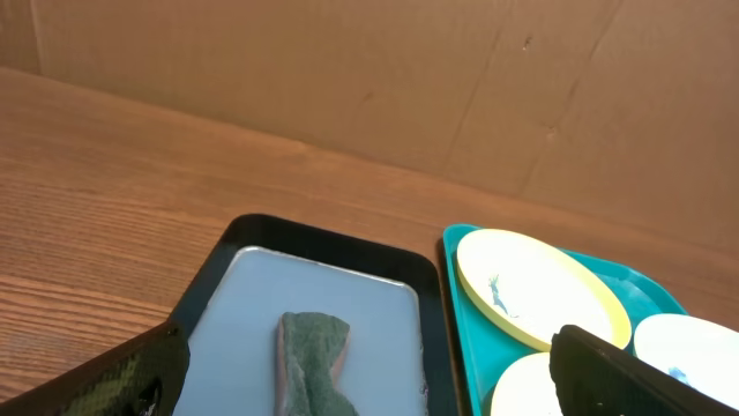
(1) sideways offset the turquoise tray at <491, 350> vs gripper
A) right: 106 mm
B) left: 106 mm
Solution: A
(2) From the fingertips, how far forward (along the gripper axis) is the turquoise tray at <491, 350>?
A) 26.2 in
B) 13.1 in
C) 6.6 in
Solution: C
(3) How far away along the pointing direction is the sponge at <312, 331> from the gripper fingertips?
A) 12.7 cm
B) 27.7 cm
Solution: A
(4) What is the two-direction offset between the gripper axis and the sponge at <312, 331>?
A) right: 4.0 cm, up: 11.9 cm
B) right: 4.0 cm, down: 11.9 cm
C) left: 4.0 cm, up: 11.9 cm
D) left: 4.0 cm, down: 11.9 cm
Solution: D
